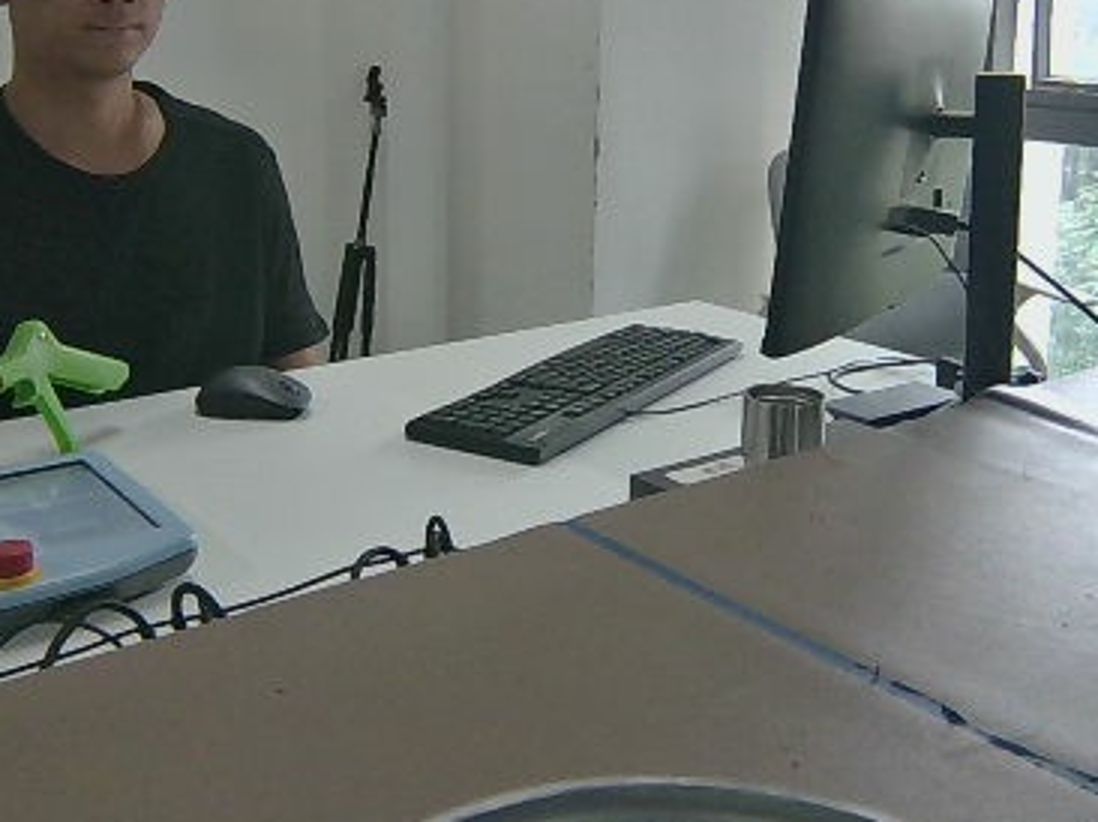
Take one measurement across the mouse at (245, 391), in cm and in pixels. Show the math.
Actual size ≈ 9.9 cm
Edge pixels: (199, 391), (307, 391)
Apparent size = 307 - 199 = 108 px
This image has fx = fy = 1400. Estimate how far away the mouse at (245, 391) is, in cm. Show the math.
Distance = focal length × actual size / apparent size = 1400 × 9.9 / 108 = 128.3 cm
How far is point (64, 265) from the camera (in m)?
1.361
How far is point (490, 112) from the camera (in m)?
2.617
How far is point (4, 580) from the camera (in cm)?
85.6
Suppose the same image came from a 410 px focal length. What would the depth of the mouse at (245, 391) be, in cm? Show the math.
Distance = focal length × actual size / apparent size = 410 × 9.9 / 108 = 37.6 cm
